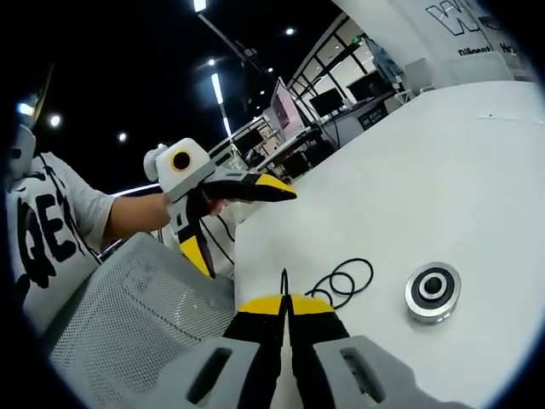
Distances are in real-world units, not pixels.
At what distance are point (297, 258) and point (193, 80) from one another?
3.518 metres

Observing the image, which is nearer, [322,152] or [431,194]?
[431,194]

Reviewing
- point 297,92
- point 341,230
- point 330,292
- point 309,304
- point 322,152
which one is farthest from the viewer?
point 297,92

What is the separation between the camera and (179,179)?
200 mm

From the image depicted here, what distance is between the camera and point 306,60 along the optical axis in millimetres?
3100

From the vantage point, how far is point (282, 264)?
242 millimetres

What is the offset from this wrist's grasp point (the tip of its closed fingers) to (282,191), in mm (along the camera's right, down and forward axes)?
(-2, -81, 64)

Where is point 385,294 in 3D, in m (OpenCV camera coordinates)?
(0.083, 0.067, 0.114)

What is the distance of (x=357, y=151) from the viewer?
45.8 cm

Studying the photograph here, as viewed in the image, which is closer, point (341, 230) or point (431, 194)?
point (431, 194)

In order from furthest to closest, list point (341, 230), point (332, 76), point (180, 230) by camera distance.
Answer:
point (332, 76) > point (341, 230) > point (180, 230)

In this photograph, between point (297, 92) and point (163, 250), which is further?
point (297, 92)

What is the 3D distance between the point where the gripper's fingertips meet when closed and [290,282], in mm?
79

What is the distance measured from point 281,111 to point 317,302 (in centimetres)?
85.7

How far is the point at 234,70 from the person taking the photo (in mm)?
2619

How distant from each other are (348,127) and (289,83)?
3218mm

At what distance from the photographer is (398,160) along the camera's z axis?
269 mm

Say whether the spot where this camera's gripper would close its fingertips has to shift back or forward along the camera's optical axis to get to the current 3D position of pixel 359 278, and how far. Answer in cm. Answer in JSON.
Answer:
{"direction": "forward", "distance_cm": 2.0}

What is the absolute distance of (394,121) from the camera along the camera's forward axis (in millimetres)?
468

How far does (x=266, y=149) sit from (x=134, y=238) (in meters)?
4.506

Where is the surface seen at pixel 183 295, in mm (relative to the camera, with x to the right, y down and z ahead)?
(-138, 121, 207)

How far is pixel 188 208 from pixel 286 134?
75.7cm

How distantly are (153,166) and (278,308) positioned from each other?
23.2 cm

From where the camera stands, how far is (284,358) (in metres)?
0.114

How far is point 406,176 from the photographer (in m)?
0.216

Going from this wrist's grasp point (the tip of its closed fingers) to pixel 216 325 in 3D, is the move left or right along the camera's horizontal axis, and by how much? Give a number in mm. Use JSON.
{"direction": "left", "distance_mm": 89}

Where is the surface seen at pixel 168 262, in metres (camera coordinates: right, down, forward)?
(-0.176, 0.084, 0.233)
